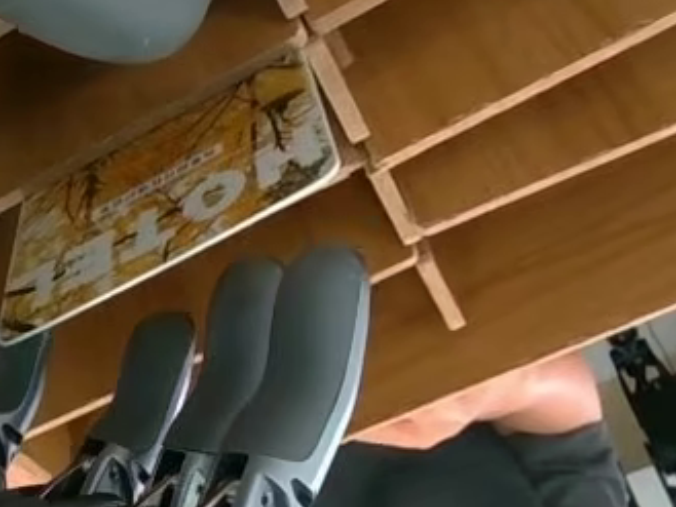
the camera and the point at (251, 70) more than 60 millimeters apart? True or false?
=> True
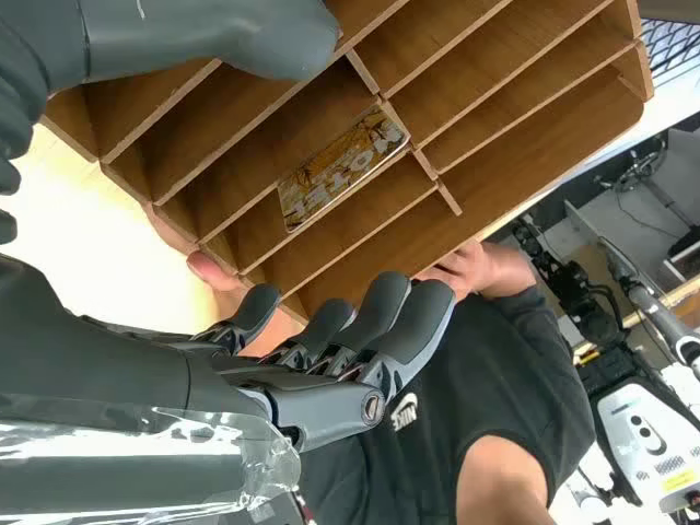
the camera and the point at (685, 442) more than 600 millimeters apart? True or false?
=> True
